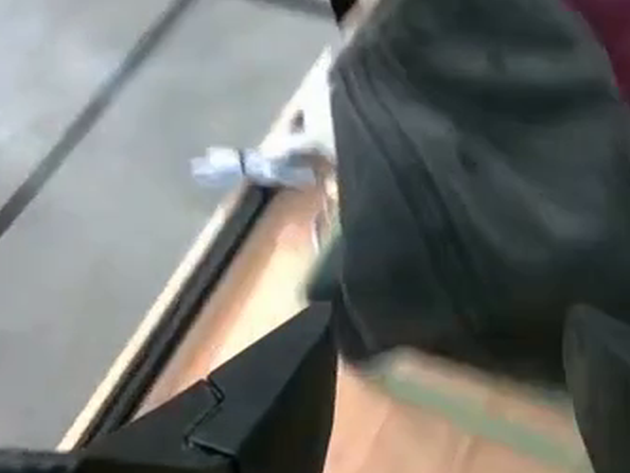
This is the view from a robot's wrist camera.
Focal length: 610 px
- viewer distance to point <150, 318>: 53.0 centimeters
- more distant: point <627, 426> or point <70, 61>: point <70, 61>
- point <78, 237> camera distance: 173.3 centimeters
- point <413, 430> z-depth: 43.3 centimeters
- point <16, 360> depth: 159.8 centimeters
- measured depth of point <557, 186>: 23.6 centimeters
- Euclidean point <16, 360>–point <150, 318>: 124.2 centimeters
